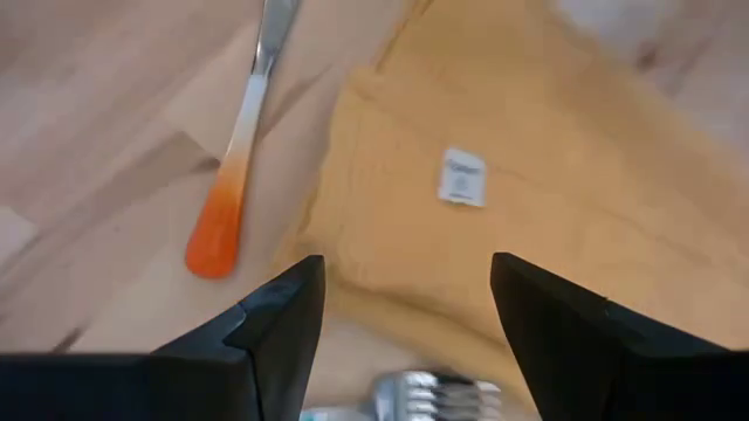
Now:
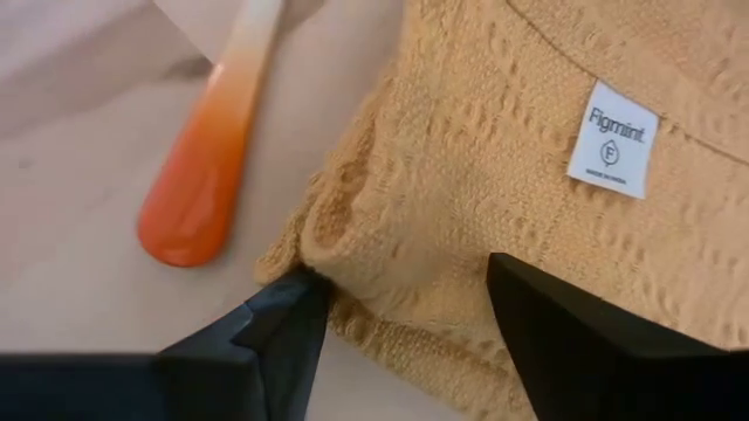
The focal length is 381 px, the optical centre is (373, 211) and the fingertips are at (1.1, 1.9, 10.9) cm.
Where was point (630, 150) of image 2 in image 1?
[472, 180]
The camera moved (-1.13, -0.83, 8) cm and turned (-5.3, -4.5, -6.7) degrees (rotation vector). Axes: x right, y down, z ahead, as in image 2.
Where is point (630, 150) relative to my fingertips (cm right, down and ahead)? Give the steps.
Same point in image 1: (472, 180)
Lens distortion: small
Without the rotation = (472, 180) rotated by (5.3, 4.5, 6.7) degrees = (511, 157)
Shift in x = 511 - 630 = -119 px
Pixels from centre = 511 - 373 = 138 px
Depth = (focal length * move right - pixels from centre * move ahead) / shift = (381 * (-1.13) - 138 * 8) / (-119) = (-430.53 - 1104) / (-119) = -1534.53 / (-119) = 12.9 cm
Right of the camera = (x - centre x) * depth / focal length = (630 - 373) * 12.9 / 381 = 8.7 cm
Down from the camera = (y - centre y) * depth / focal length = (150 - 211) * 12.9 / 381 = -2.1 cm
Offset = (right, down, depth) - fingertips = (8.7, -2.1, 12.9) - (1.1, 1.9, 10.9) = (7.6, -4.0, 2.0) cm
Between the fingers? no
